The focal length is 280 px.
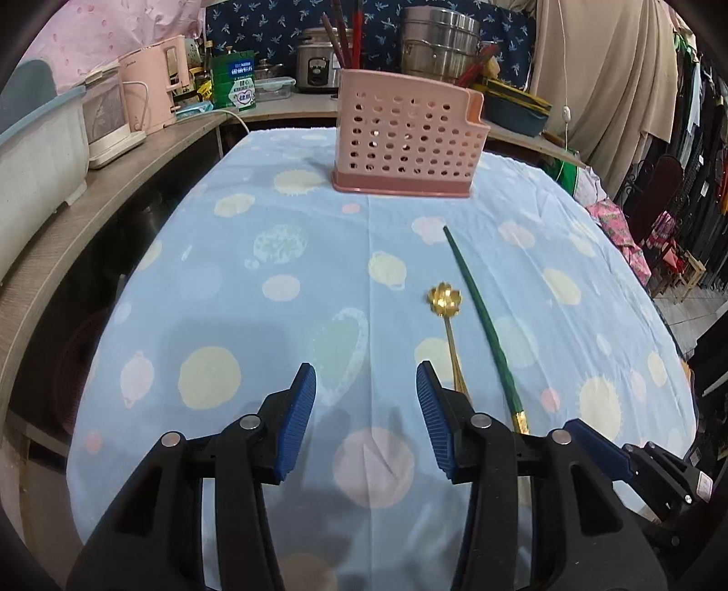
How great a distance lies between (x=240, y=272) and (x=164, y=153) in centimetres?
31.3

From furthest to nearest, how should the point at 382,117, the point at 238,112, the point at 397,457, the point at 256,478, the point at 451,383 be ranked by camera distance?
the point at 238,112
the point at 382,117
the point at 451,383
the point at 397,457
the point at 256,478

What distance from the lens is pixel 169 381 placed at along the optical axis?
5.88 inches

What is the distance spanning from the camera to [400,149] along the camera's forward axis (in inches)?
11.11

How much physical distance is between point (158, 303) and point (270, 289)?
0.337ft

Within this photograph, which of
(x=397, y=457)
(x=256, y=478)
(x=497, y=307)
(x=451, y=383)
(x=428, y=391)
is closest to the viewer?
(x=256, y=478)

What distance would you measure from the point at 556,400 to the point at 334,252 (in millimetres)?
222

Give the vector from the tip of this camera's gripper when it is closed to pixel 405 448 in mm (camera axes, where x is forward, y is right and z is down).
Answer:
(12, 24, 54)

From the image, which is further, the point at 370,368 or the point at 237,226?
the point at 237,226

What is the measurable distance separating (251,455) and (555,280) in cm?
30.7

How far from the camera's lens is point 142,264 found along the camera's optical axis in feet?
0.71

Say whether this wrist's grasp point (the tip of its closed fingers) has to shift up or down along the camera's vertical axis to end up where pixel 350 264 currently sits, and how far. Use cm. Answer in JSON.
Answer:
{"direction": "up", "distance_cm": 6.1}

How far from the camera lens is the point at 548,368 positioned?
0.595ft

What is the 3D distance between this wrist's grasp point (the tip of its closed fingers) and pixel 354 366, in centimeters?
4.7

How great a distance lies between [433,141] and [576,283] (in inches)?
9.11

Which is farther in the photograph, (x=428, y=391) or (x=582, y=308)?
(x=582, y=308)

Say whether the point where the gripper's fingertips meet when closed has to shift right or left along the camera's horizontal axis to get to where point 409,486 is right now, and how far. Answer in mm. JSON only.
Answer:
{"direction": "right", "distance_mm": 25}

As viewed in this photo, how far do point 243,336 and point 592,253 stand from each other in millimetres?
433

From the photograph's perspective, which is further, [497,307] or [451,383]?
[497,307]

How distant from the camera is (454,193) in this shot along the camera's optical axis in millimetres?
341

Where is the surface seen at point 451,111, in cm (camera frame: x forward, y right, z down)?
(25.0, 9.5, -20.3)

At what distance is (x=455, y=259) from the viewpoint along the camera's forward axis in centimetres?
25.3

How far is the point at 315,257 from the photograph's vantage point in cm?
23.8

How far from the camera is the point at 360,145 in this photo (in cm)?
27.6

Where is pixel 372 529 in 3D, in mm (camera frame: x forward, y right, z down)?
(109, 4, 124)

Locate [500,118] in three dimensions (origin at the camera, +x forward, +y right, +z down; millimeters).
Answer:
(686, 432, -563)

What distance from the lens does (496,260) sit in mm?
259
